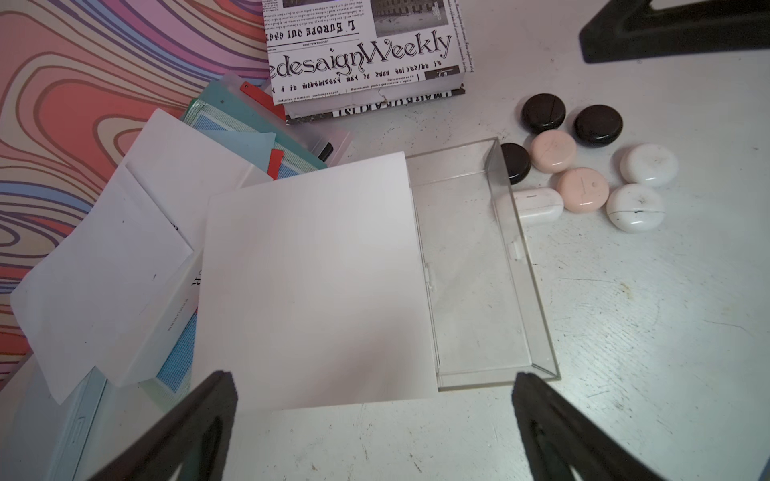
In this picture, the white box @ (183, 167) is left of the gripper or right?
left
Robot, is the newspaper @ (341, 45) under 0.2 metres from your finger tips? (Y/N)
N
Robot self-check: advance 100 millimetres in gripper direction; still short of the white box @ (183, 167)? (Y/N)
Y
